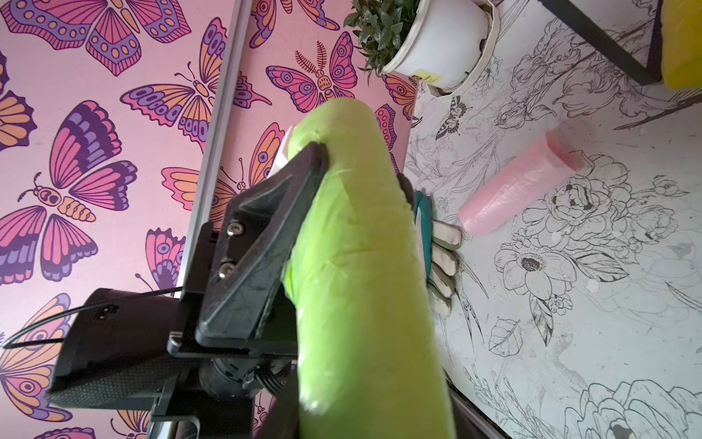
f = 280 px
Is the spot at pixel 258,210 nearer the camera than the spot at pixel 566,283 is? Yes.
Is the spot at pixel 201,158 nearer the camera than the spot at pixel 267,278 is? No.
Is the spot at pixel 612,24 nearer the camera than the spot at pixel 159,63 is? Yes.
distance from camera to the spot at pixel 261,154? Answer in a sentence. The camera is separated from the spot at pixel 261,154 by 59 centimeters.
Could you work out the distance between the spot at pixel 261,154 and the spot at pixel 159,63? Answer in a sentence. A straight line from the spot at pixel 261,154 to the spot at pixel 159,63 would be 23 centimeters long.
